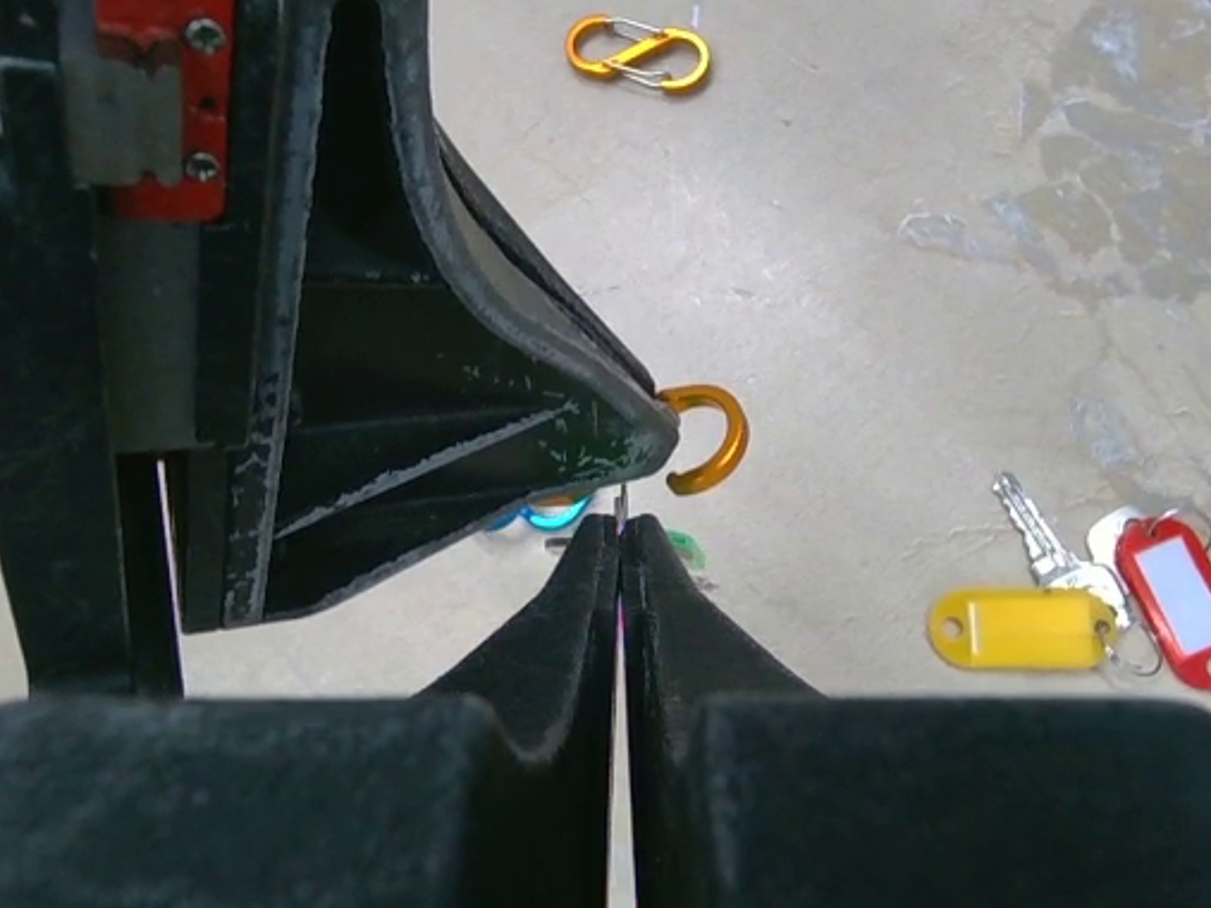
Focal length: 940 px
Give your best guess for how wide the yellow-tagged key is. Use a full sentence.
The real-world width of the yellow-tagged key is close to 2.1 cm.
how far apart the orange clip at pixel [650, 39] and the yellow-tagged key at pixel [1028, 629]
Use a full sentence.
The vector from the orange clip at pixel [650, 39] to the yellow-tagged key at pixel [1028, 629] has a length of 22.5 cm.
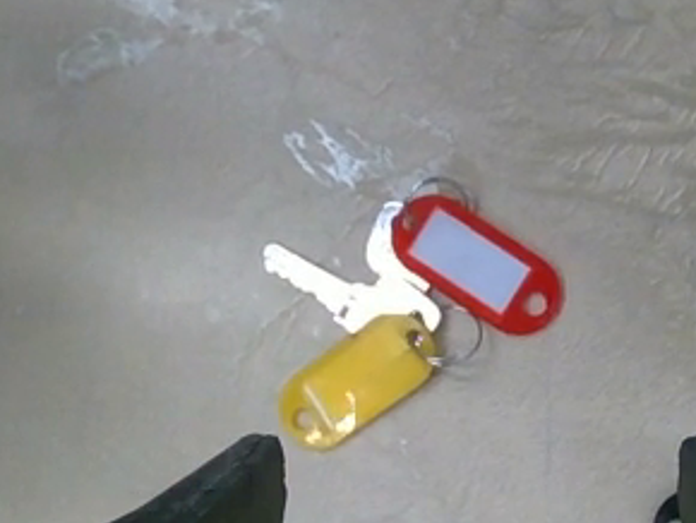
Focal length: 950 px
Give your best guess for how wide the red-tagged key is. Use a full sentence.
The real-world width of the red-tagged key is close to 2.1 cm.
